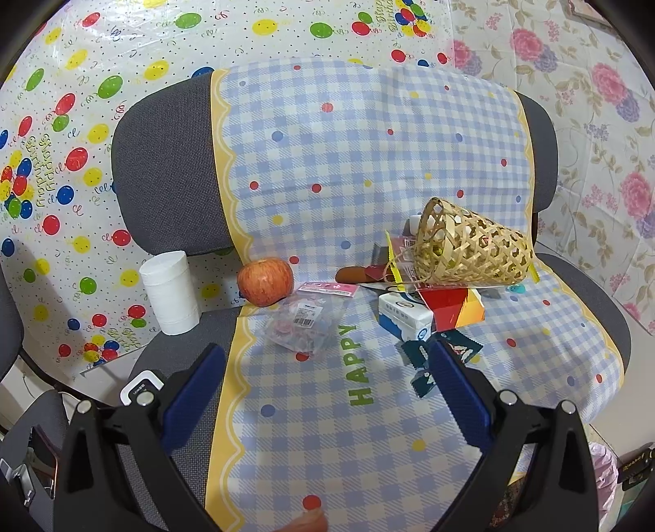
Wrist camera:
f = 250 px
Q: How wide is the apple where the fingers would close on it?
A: about 81 millimeters
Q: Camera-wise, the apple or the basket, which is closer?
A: the basket
